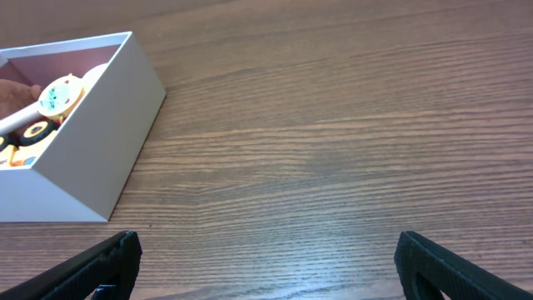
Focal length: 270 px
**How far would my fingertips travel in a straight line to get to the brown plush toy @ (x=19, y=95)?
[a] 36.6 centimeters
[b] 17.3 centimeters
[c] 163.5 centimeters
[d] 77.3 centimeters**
a

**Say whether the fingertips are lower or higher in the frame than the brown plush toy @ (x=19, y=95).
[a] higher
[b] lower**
b

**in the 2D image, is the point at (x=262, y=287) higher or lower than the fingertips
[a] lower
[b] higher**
a

